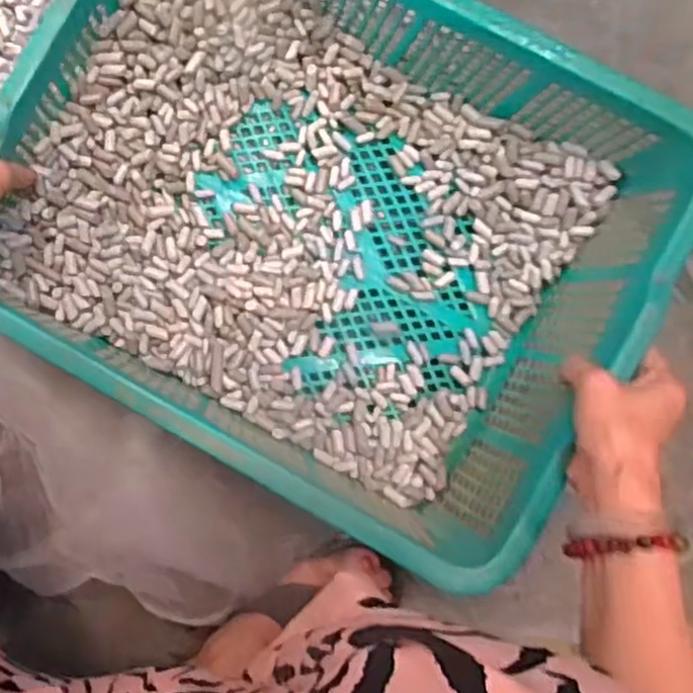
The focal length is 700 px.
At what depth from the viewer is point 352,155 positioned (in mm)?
622

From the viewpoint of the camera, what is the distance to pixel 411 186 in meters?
0.628

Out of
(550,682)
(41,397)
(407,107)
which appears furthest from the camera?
(407,107)

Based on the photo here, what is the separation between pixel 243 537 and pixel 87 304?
9.02 inches

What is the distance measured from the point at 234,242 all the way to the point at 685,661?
39.7 cm

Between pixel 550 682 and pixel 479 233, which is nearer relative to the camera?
pixel 550 682

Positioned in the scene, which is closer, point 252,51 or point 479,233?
point 252,51

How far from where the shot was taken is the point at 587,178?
24.72 inches

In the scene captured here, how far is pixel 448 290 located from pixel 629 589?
271 millimetres

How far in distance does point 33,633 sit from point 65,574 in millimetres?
89

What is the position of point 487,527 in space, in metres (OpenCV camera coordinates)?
(0.092, 0.128, 0.566)

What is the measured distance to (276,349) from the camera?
608 mm

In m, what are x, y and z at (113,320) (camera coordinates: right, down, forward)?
(-0.195, -0.023, 0.559)

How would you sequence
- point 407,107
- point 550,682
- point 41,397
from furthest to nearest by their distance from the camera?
point 407,107
point 41,397
point 550,682

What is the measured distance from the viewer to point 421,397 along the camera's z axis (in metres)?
0.635

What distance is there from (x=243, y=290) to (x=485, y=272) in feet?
0.684

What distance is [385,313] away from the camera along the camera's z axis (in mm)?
633

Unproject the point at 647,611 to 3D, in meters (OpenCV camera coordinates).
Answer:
(0.155, 0.141, 0.452)

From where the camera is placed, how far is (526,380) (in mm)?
631

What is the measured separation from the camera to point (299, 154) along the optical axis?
23.91 inches

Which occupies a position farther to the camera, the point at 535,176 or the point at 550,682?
the point at 535,176

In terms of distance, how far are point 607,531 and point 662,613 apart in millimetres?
50

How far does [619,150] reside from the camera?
1.997 feet
